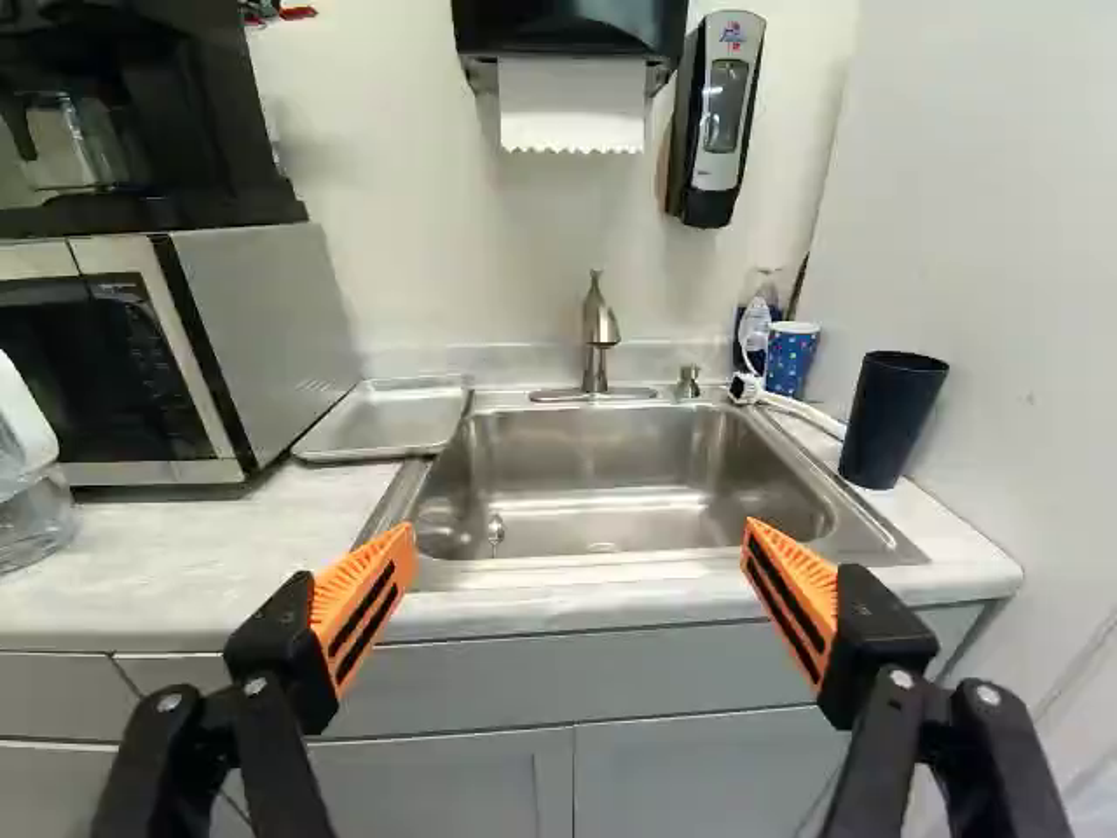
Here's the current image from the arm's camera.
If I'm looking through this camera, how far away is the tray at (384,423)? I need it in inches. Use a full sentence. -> The tray at (384,423) lies at roughly 28.6 in from the camera.
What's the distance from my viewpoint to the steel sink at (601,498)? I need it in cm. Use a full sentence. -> Along the camera's viewing axis, the steel sink at (601,498) is 85.7 cm out.
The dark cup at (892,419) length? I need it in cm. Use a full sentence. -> The physical length of the dark cup at (892,419) comes to roughly 18.4 cm.
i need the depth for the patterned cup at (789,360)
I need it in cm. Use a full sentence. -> Seen from the camera, the patterned cup at (789,360) lies at a depth of 77.1 cm.
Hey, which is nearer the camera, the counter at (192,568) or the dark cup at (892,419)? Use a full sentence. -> Between the dark cup at (892,419) and the counter at (192,568), the nearer to the camera turns out to be the counter.
